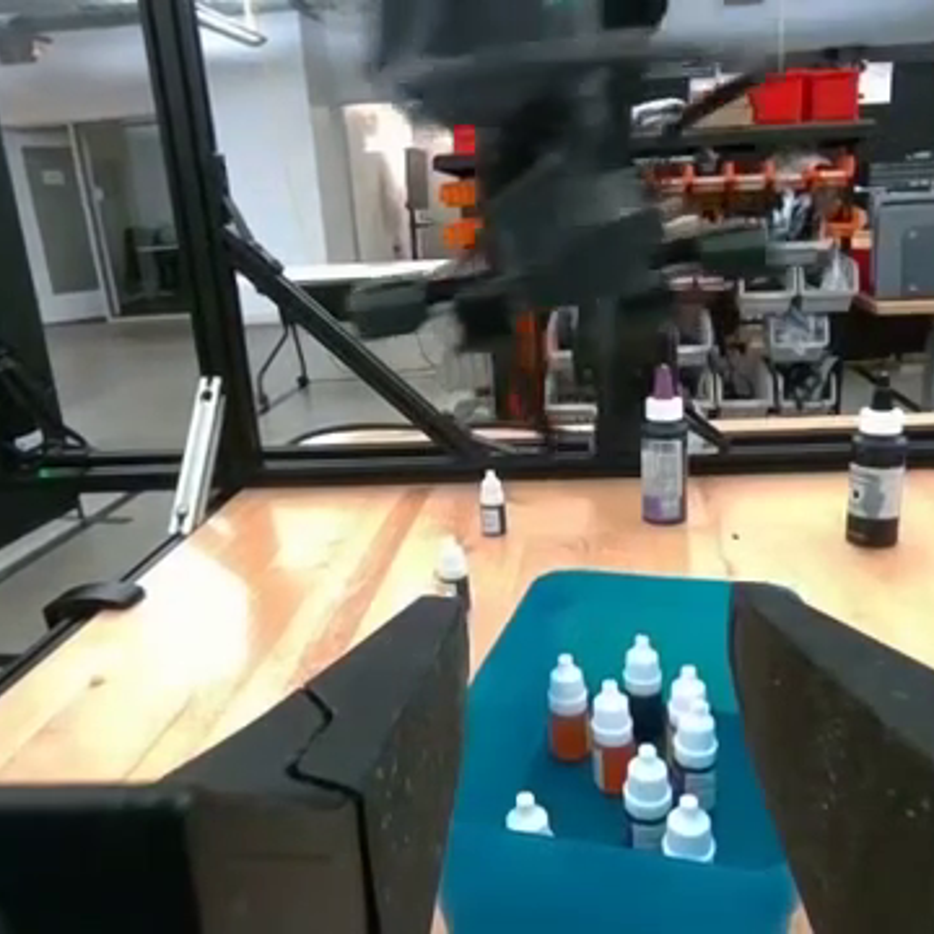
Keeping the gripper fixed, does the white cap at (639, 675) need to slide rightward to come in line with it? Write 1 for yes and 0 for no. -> 0
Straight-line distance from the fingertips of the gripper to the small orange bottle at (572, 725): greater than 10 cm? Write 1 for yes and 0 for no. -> 1
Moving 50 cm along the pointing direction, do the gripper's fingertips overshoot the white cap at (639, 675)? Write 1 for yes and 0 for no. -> 1
